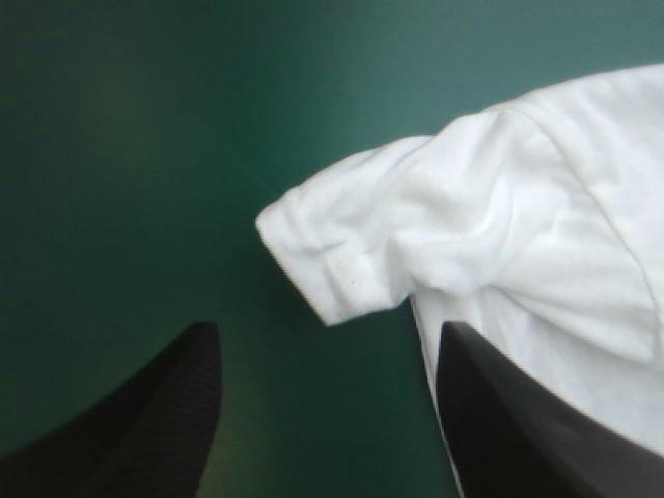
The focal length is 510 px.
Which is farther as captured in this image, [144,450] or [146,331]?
[146,331]

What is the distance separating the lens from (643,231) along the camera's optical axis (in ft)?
0.645

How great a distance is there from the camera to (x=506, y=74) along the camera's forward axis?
0.701 feet

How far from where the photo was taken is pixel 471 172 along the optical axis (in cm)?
19.5

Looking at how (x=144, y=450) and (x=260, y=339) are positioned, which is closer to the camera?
(x=144, y=450)

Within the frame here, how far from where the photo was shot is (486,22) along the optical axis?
21.5cm

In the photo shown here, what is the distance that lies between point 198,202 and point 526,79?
14.9 centimetres

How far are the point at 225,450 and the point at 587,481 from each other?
0.645ft

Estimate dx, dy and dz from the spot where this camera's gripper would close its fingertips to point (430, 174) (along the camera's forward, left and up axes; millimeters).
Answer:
(71, -37, 50)

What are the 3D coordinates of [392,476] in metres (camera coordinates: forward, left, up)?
(0.213, -0.027, -0.105)

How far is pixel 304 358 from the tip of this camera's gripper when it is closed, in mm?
105

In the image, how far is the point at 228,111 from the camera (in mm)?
229

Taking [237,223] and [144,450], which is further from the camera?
[237,223]

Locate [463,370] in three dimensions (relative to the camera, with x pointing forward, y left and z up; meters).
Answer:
(0.100, -0.026, -0.029)

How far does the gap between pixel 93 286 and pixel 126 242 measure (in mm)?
25

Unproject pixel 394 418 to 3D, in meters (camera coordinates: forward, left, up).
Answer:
(0.214, -0.028, -0.081)

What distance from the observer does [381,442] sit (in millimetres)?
215

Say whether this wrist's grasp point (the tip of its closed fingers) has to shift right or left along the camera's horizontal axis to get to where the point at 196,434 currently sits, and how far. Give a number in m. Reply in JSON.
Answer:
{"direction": "left", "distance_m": 0.027}

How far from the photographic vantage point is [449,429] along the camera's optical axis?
10.9 centimetres

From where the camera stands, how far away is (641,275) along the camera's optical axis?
19.1cm

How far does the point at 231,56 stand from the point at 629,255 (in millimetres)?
181

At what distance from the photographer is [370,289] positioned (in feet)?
0.621

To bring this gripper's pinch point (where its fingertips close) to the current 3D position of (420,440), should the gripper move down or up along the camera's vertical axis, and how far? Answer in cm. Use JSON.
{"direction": "down", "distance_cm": 5.8}

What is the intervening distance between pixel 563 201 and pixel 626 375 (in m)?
0.072
